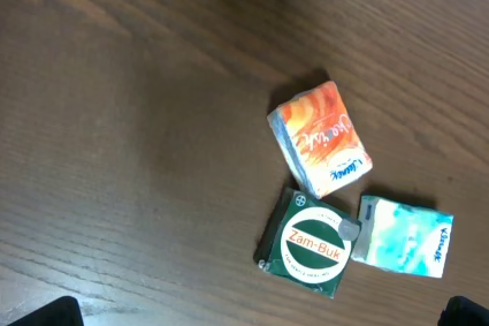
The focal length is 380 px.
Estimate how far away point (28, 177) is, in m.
0.245
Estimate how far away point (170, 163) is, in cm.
26.9
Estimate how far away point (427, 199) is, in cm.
32.8
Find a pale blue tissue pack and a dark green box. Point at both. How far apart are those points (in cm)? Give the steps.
Pale blue tissue pack: pixel (402, 243), depth ~ 28.8 cm
Dark green box: pixel (310, 236), depth ~ 27.3 cm
Gap in the image plane ~ 7.4 cm
Depth gap = 28.8 - 27.3 = 1.5 cm
Distance = sqrt(gap in the image plane**2 + depth gap**2) = sqrt(7.4**2 + 1.5**2) = 7.6 cm
